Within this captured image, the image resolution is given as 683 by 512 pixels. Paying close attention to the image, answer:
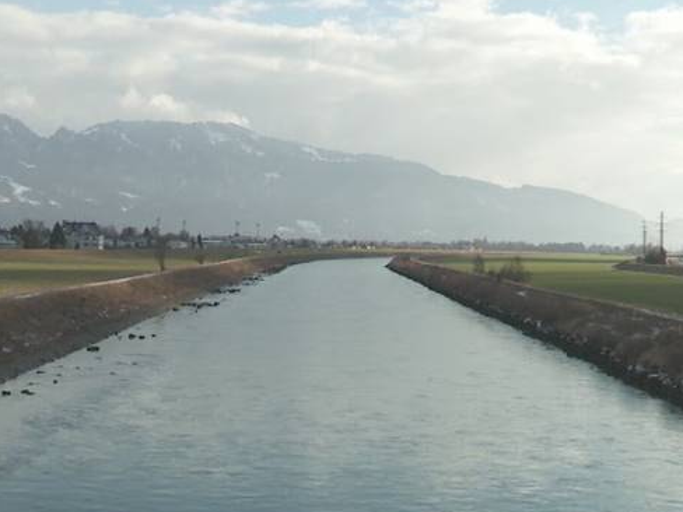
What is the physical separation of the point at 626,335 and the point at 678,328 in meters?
3.97

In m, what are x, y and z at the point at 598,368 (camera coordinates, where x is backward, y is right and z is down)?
(-57.22, 14.66, 6.40)

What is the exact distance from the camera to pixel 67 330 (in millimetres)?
69921

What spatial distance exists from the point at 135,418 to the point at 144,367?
15.8m

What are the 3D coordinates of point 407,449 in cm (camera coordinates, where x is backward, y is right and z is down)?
(-3251, 215, 623)

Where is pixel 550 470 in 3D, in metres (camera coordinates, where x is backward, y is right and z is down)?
(-30.10, 6.26, 6.40)

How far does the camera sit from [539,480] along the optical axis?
94.6 ft

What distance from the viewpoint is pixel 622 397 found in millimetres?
46015

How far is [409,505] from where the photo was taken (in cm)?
2592

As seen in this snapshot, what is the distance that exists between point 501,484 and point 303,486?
5.56 m

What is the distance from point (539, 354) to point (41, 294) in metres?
38.4

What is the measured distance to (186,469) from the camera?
2961cm

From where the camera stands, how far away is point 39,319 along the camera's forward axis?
224ft

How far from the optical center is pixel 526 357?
61472 mm

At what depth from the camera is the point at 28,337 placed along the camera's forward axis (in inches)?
2433

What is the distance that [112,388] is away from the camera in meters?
45.7

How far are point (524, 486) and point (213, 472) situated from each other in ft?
29.2
